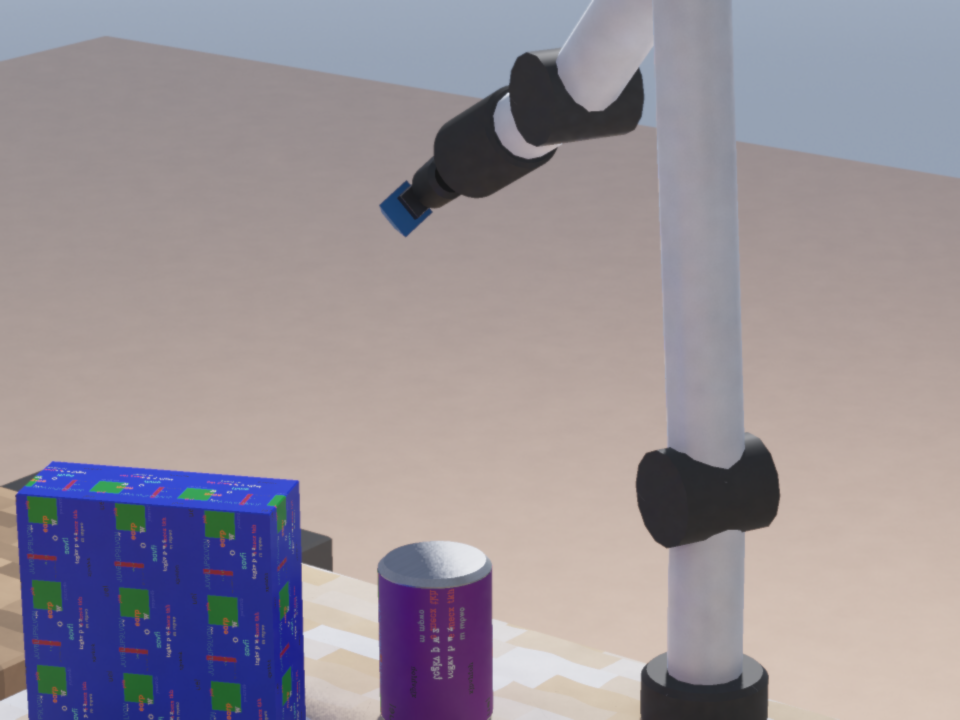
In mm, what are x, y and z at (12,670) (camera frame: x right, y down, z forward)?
(-444, 295, 2913)

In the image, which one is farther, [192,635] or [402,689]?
[402,689]

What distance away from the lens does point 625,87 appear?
203.9 centimetres

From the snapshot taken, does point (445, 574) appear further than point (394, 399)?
No

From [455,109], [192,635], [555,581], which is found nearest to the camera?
[192,635]

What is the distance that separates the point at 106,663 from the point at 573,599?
2535 mm

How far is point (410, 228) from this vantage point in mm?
2190

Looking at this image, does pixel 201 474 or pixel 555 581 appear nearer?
pixel 201 474

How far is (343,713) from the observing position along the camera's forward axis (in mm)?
2012

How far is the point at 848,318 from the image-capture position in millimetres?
5620

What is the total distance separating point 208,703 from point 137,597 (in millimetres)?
77

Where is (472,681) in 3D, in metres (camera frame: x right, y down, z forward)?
(-0.005, 0.206, 1.968)

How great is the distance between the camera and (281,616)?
182.9 centimetres

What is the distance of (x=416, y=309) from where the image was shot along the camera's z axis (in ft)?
18.687

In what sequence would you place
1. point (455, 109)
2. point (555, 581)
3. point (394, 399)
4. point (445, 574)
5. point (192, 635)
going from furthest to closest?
point (455, 109) → point (394, 399) → point (555, 581) → point (445, 574) → point (192, 635)

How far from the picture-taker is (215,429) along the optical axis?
5062 millimetres

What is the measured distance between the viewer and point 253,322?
5627mm

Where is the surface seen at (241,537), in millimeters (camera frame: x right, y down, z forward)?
(-140, 104, 1801)

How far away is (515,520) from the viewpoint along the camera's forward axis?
15.262ft

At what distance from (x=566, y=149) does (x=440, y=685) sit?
493.8 cm

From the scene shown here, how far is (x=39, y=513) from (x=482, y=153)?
455 mm

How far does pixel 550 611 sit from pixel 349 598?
6.982 ft

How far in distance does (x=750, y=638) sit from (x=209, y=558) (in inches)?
97.51
